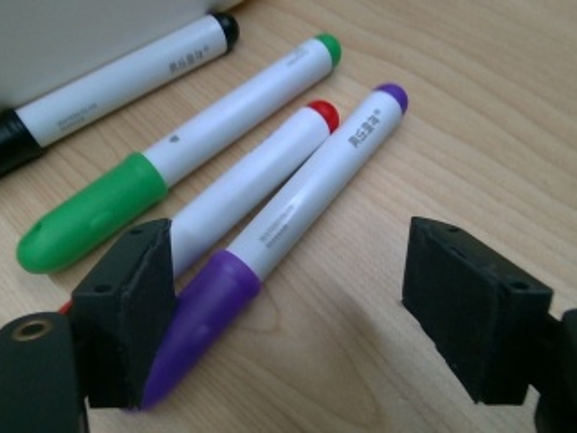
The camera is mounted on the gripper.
Between the purple marker near (x=298, y=208) and the point at (x=500, y=96), how far is it, in cm? Just the number.
Answer:
10.5
Guess how far the point at (x=500, y=96) is from the lens. Measure in cm. Just the number.
Answer:
16.5
Need the farther of the point at (x=361, y=175) and the purple marker near (x=298, y=208) from the camera.
Answer:
point at (x=361, y=175)
What is the distance between the camera and the point at (x=125, y=211), in cm? Just the number.
Answer:
11.7
How far away from the viewer does the point at (x=541, y=145) sit, in cm? Just the number.
Answer:
15.6
Depth of the point at (x=175, y=177) from the viewer, in cm? Just the number.
Answer:
12.5
